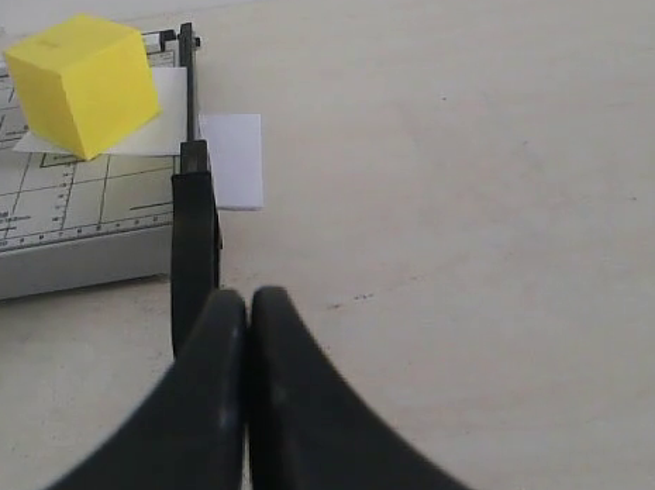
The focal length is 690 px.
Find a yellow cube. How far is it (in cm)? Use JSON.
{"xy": [82, 76], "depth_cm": 39.1}
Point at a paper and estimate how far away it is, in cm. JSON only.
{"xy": [161, 138], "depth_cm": 42.2}
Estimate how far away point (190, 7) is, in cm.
66.1
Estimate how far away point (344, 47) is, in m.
0.562
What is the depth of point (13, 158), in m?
0.427
